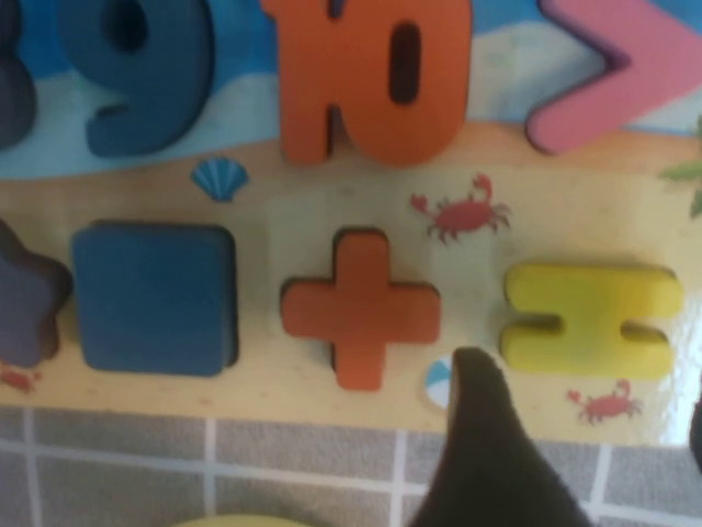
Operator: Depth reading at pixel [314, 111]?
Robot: Approx. 13.3 cm.
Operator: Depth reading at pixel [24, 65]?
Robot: Approx. 14.3 cm.
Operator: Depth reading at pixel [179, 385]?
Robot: Approx. 16.0 cm.
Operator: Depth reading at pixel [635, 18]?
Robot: Approx. 12.3 cm.
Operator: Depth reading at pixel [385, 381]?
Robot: Approx. 15.5 cm.
